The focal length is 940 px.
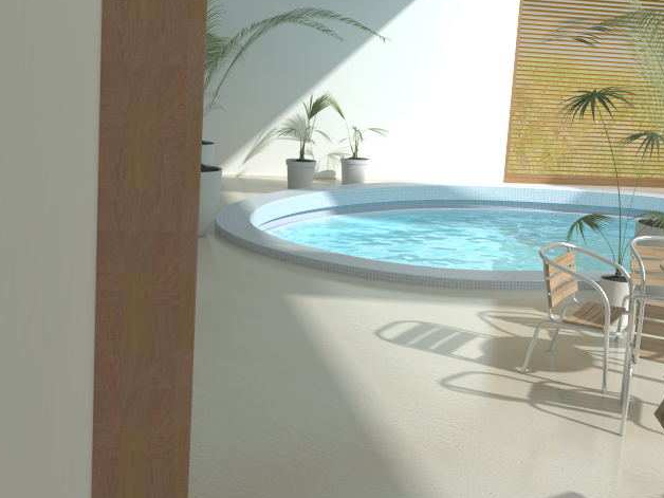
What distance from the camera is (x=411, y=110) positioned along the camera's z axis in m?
13.6

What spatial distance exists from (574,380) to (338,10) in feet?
28.5

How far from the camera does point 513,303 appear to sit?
23.6ft

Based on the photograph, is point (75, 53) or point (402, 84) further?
point (402, 84)

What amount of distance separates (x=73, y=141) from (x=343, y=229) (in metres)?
9.84

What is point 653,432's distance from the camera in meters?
4.81

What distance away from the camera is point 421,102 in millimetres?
13614

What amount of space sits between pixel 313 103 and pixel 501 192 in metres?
2.97

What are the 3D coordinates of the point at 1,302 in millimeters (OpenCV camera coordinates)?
(-194, 32, 553)

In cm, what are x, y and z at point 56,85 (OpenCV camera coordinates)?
(-28, -17, 95)

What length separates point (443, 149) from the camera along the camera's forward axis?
1384 cm

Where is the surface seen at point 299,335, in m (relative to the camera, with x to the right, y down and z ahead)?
(-0.21, 0.56, 6.06)

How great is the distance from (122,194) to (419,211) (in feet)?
33.3

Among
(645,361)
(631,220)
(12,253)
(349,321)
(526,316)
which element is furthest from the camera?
(631,220)

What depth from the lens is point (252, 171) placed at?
1330 cm

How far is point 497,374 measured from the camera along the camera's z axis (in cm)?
555

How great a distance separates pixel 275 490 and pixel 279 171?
9.69m

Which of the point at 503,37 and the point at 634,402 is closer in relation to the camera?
the point at 634,402

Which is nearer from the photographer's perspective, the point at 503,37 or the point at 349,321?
the point at 349,321

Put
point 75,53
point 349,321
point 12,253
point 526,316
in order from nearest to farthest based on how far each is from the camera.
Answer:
1. point 12,253
2. point 75,53
3. point 349,321
4. point 526,316

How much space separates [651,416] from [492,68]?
941cm

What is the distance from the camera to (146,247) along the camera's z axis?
284cm

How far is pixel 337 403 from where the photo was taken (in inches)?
195
